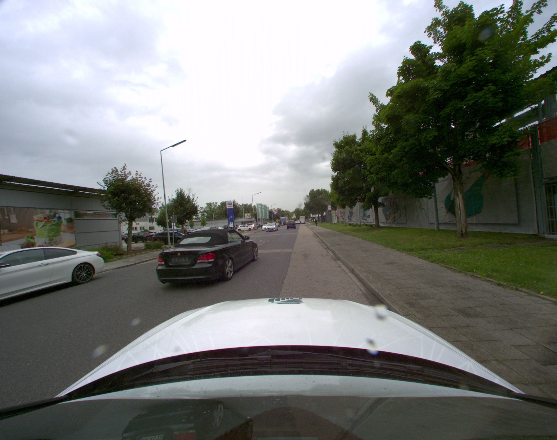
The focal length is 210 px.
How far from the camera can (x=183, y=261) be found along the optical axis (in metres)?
4.70

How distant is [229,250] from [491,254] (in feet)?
22.9

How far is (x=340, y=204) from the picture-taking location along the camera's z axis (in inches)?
773

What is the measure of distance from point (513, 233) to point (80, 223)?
25.8 meters

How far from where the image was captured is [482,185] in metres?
10.1

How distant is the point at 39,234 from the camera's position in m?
13.1

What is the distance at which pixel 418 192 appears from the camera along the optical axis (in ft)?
32.9

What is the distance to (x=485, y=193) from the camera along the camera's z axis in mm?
9952

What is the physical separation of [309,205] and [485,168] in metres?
54.6

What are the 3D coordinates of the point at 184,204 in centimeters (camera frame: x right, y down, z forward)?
(-1205, -177, 2576)

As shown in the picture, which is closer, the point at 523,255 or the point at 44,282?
the point at 523,255

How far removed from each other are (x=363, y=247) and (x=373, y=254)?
5.74 ft

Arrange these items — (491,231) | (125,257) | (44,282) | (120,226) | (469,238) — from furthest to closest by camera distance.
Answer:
(120,226) > (125,257) > (491,231) > (469,238) > (44,282)

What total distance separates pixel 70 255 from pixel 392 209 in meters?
22.2

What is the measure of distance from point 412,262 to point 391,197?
16.2 meters

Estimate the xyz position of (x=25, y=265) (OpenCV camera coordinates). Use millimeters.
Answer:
(-6840, 1225, 5547)

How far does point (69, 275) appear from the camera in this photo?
6.48m

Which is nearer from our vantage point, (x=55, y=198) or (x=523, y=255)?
(x=523, y=255)

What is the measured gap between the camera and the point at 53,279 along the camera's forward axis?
6.05m

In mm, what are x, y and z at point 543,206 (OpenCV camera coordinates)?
(9469, -455, 7571)

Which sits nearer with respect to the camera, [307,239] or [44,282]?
[44,282]

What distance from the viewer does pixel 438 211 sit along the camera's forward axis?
44.3 feet

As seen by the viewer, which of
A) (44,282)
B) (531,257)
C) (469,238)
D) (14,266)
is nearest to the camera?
(531,257)
